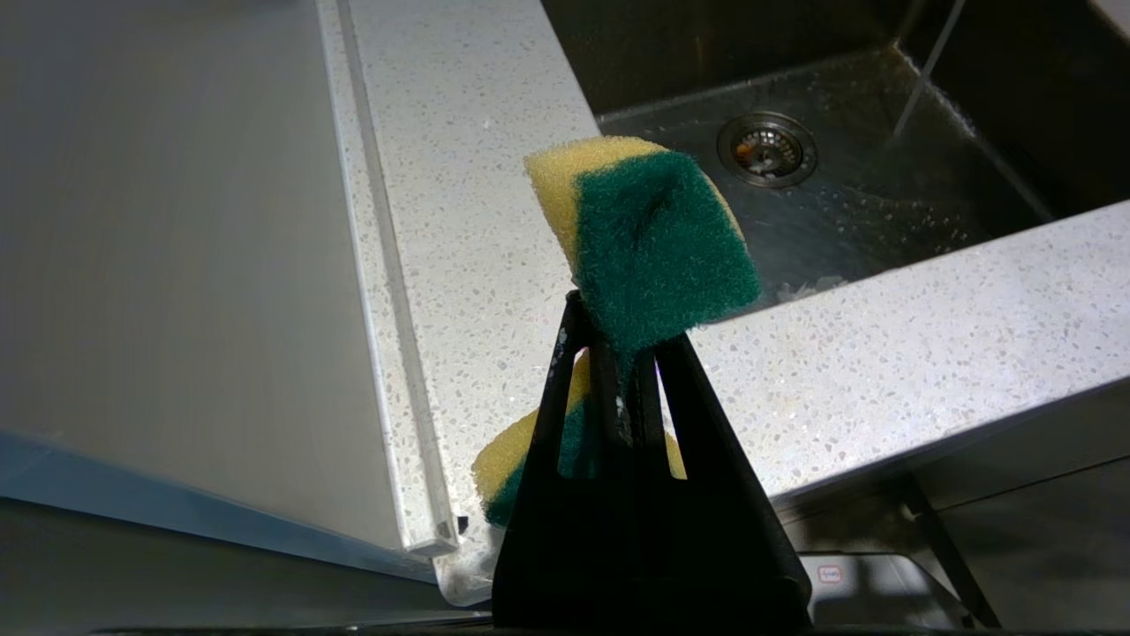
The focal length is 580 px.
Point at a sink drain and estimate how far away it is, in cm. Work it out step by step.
Location: (766, 147)
Opposite edges: (718, 150), (815, 150)
Apparent size = 815 − 718 = 97 px
True size ≈ 11.8 cm
Distance from the camera = focal length × true size ÷ apparent size = 580 × 11.8 ÷ 97 = 70.6 cm
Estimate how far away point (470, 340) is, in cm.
34.4
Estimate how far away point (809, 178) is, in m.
0.675
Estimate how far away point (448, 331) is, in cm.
34.7
